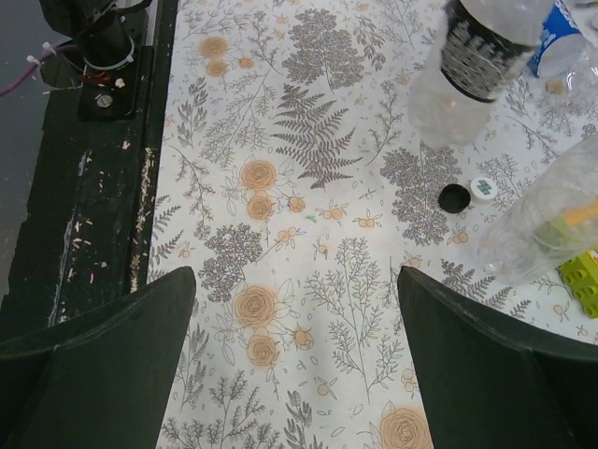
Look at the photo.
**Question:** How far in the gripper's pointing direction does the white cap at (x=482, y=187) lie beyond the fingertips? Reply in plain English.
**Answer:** For the fingertips to be even with the white cap at (x=482, y=187), the arm must advance 20.2 cm.

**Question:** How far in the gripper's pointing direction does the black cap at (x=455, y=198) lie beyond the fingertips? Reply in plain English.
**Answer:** For the fingertips to be even with the black cap at (x=455, y=198), the arm must advance 19.3 cm.

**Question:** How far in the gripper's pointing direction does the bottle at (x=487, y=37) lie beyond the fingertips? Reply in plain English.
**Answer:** For the fingertips to be even with the bottle at (x=487, y=37), the arm must advance 13.8 cm.

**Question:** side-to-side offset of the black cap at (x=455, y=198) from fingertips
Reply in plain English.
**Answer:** Compared with the fingertips, the black cap at (x=455, y=198) sits off to the side by 16.6 cm right.

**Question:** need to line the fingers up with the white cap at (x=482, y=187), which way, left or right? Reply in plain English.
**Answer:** Relative to the end effector, the white cap at (x=482, y=187) falls on the right.

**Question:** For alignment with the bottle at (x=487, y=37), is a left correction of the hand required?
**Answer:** Nope

